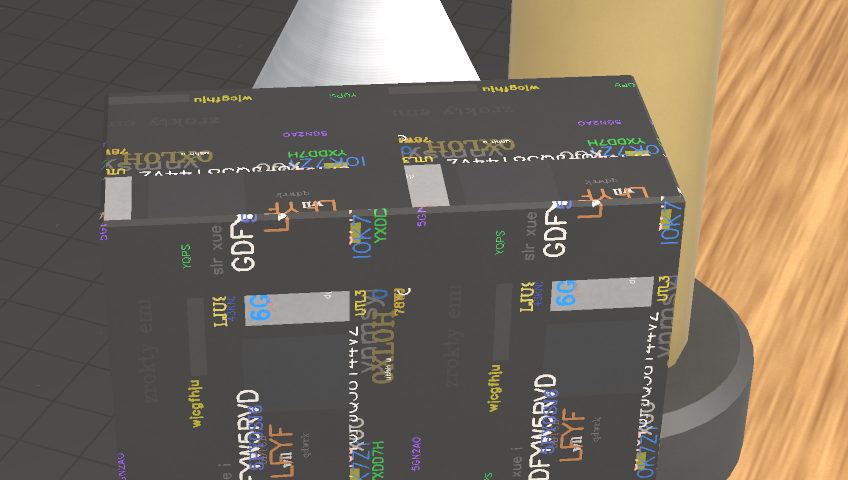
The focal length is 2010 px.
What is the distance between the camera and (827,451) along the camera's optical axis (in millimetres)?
546

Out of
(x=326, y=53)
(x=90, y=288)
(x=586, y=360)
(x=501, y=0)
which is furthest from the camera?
(x=501, y=0)

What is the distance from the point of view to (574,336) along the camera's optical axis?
0.347 metres

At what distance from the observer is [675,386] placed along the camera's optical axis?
511 millimetres

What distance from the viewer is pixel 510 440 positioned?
358 mm

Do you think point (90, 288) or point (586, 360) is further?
point (90, 288)

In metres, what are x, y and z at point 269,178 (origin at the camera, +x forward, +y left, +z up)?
(0.336, 0.026, 0.010)

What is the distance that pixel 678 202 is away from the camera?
334mm

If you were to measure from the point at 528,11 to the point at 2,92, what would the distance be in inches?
65.86

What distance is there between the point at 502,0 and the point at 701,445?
179.5 centimetres

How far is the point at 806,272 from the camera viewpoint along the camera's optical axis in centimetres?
61.9

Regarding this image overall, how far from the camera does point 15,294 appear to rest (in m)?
1.771

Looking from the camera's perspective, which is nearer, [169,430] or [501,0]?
[169,430]

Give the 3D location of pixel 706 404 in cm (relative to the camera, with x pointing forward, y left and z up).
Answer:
(50.7, -7.1, -4.1)

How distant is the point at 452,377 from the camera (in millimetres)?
349

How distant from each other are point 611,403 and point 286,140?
7.4cm

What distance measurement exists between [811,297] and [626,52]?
17.6 cm

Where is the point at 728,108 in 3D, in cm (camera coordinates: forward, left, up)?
(70.4, -10.6, 4.6)

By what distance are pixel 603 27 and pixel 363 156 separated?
0.128 m

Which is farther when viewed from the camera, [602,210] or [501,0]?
[501,0]

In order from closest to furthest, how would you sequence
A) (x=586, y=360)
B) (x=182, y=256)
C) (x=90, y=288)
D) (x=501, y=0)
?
(x=182, y=256) < (x=586, y=360) < (x=90, y=288) < (x=501, y=0)

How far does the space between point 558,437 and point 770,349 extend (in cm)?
23.8

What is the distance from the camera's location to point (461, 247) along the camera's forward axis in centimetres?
33.4
